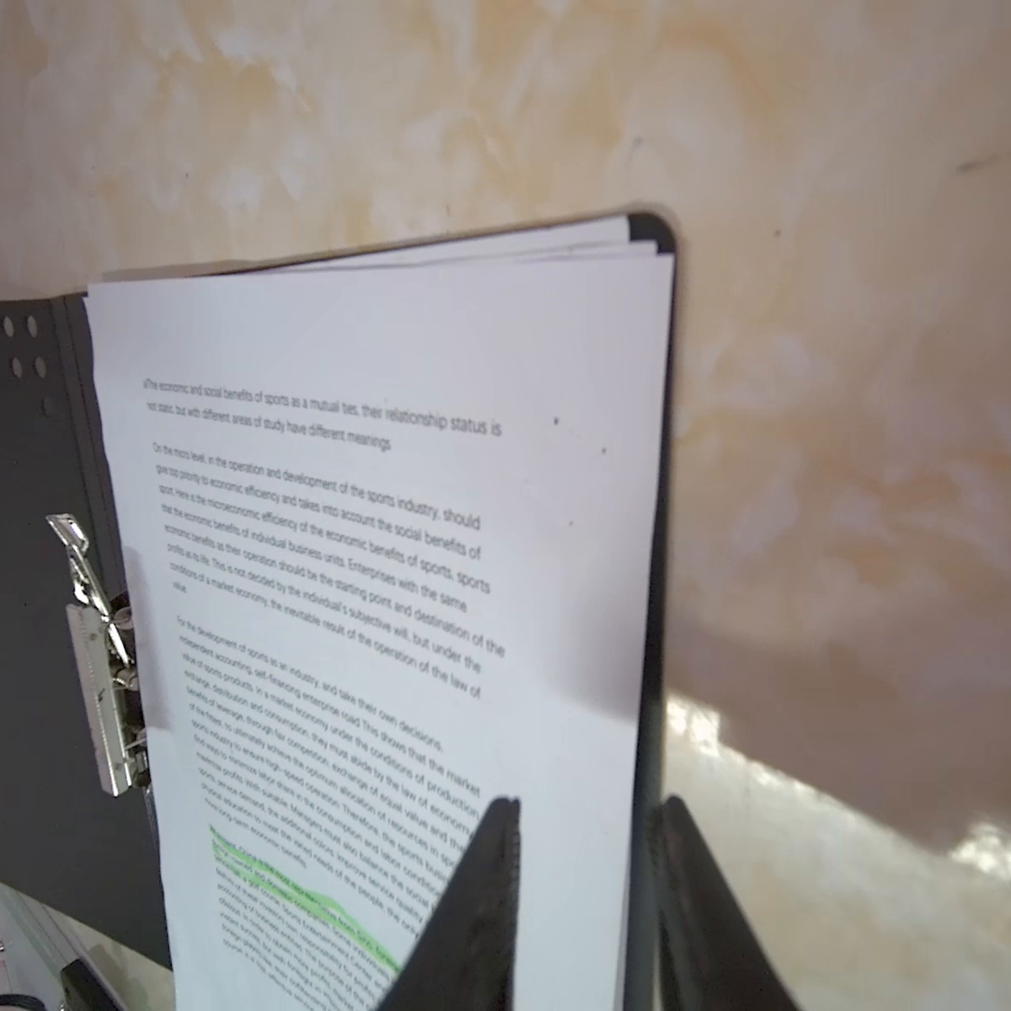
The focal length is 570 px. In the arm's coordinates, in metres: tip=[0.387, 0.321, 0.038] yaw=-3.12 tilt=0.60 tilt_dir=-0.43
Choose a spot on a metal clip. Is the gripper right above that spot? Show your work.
Metal clip: pixel (101, 623)
Spot straight below the gripper: (641, 745)
Offset right in the picture: about -0.228 m
Offset up in the picture: about -0.021 m, after correcting for the viewing angle (in raw pixels, the point is above the landing spot)
Picture right, in the arm's axes = (cos(yaw), sin(yaw)) = (cos(-3.12), sin(-3.12)) = (-1.000, -0.022)
Picture up, in the arm's axes = (-sin(yaw), cos(yaw)) = (0.022, -1.000)
Move = offset right * picture right + offset up * picture up = -0.228 * (-1.000, -0.022) + (-0.021) * (0.022, -1.000) = (0.228, 0.026) m
Target = tip + move = (0.387, 0.321) + (0.228, 0.026) = (0.615, 0.347) m
Distance to move = sqrt(0.228^2 + 0.026^2) = 0.229 m
Lined up (within 0.02 m)? 0.229 >= 0.02, so no
